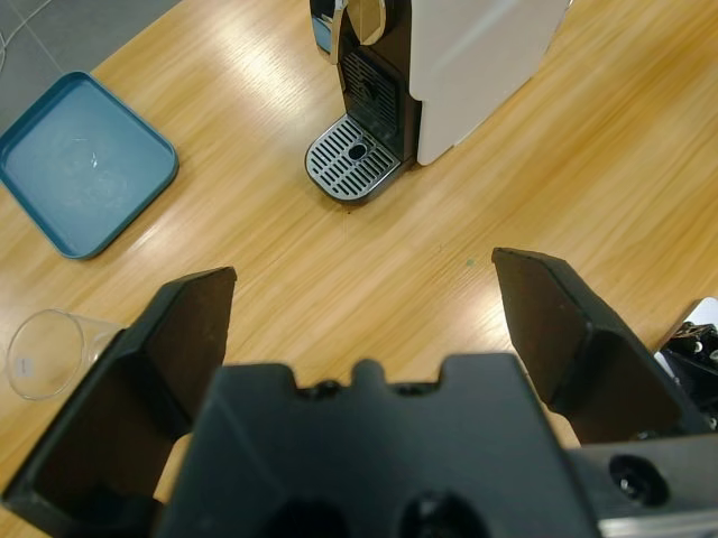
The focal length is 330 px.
How far does the camera sit from pixel (306, 499)? Depth: 42mm.
Could you figure out which of pixel (241, 283) and pixel (160, 48) is farther away? That would be pixel (160, 48).
If you measured straight from pixel (356, 311) to pixel (203, 252) with a ruler, what would you get? Roughly 177mm.
